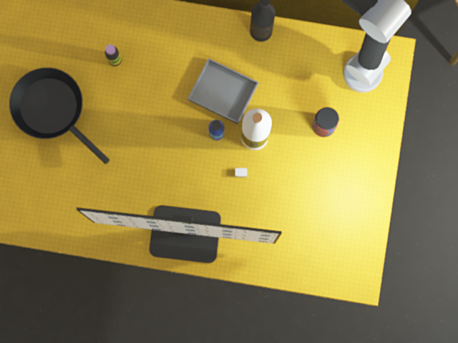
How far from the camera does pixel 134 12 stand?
3.235 metres

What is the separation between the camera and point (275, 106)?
3.187m

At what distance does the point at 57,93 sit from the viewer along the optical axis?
318.7 cm

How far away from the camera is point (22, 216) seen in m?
3.128

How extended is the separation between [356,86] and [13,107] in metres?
1.125

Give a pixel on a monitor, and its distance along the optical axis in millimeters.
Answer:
[182, 231], 2993 millimeters

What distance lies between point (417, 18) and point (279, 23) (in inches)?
42.40

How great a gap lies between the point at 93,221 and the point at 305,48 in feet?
2.987

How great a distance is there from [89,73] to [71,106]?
0.126 meters

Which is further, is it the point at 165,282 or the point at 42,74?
the point at 165,282

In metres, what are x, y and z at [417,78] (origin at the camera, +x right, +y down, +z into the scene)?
(0.792, -0.392, 4.051)

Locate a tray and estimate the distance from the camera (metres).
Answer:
[222,91], 3.192 metres

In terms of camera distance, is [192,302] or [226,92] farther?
[192,302]

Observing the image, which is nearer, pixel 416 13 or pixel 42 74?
pixel 42 74

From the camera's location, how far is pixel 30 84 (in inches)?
125.57

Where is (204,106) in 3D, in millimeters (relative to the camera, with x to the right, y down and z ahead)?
(-81, -213, 3163)

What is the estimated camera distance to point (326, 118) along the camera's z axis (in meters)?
3.053

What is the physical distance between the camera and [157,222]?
278.4 centimetres

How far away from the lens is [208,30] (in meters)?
3.226
